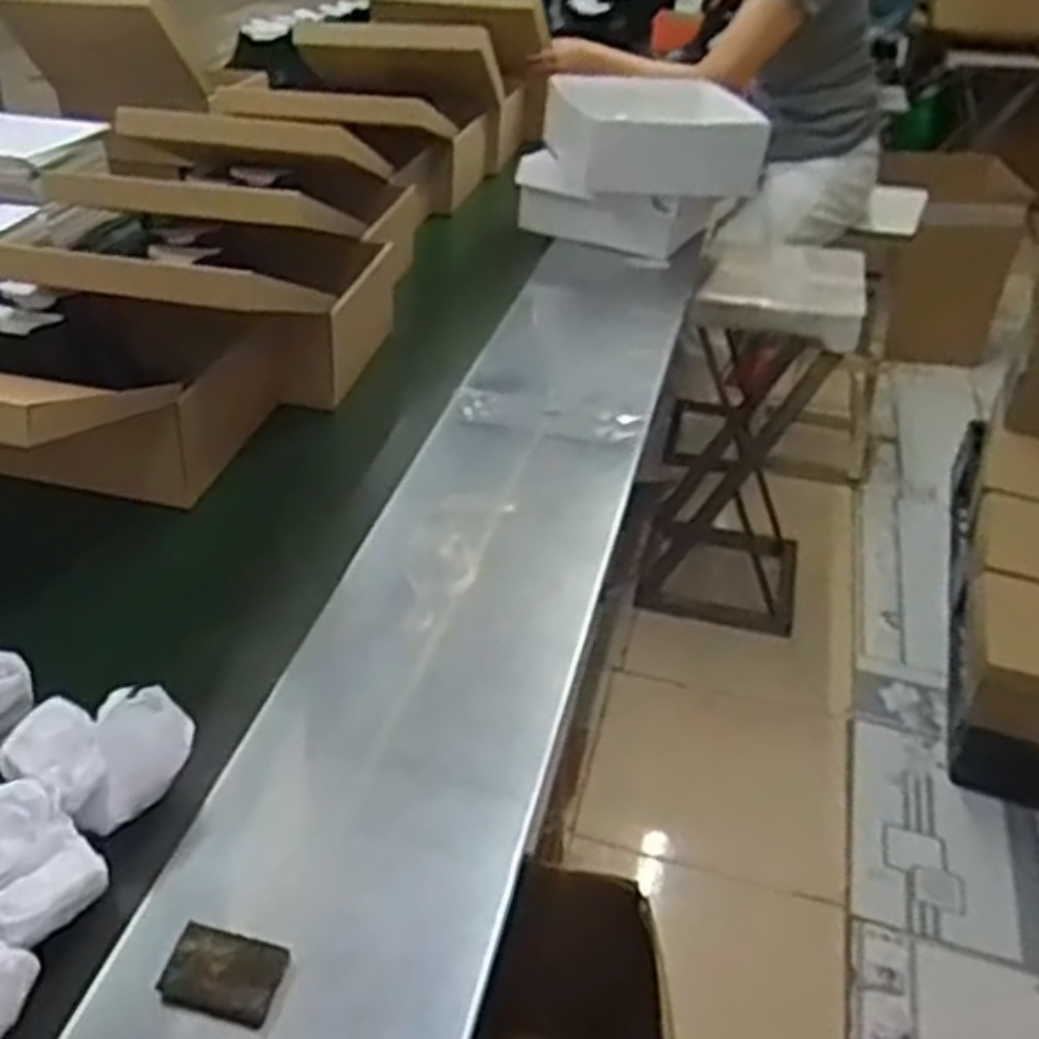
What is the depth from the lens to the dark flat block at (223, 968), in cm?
68.2
